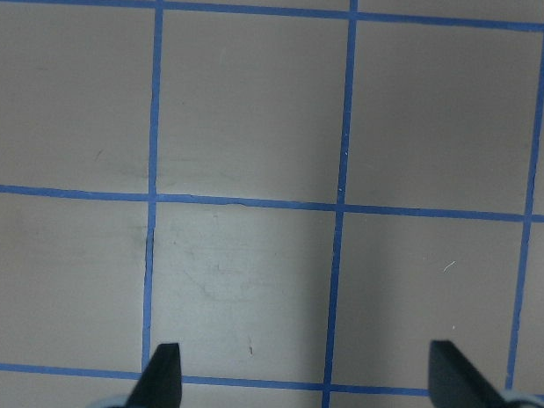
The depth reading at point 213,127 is 51.4 cm.
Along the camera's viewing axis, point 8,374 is 53.8 cm out.
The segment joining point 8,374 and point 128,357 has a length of 16.4 cm.
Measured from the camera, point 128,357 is 53.6 cm away.
